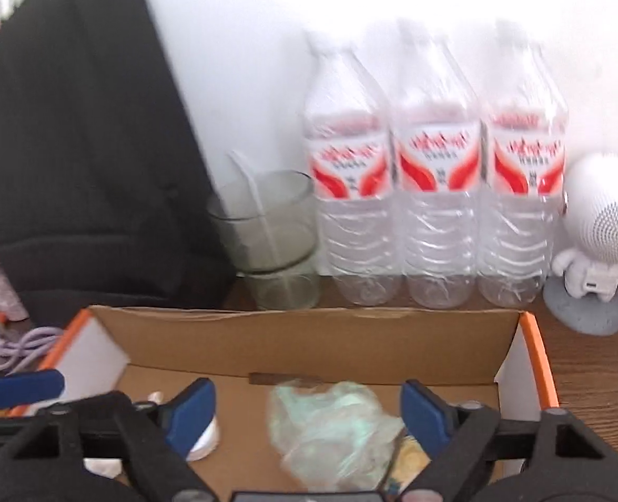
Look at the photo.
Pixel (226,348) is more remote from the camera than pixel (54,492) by 9.1 in.
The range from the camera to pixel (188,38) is 11.3 in.
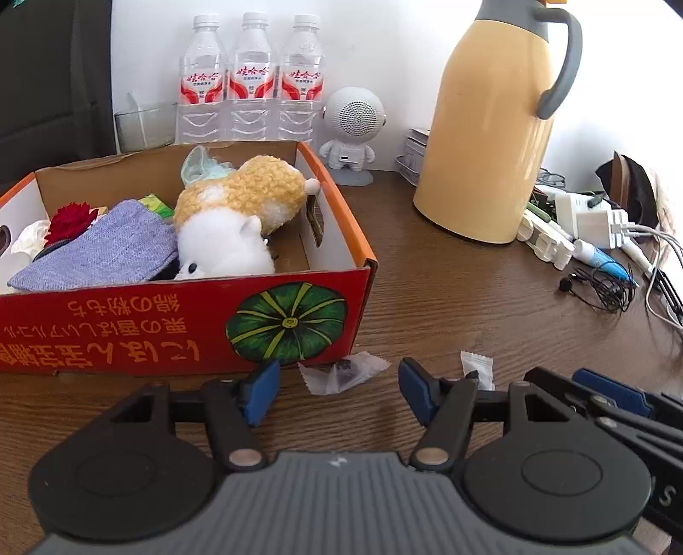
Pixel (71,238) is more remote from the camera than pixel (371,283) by 1.6 in.
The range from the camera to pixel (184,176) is 10.1 in.
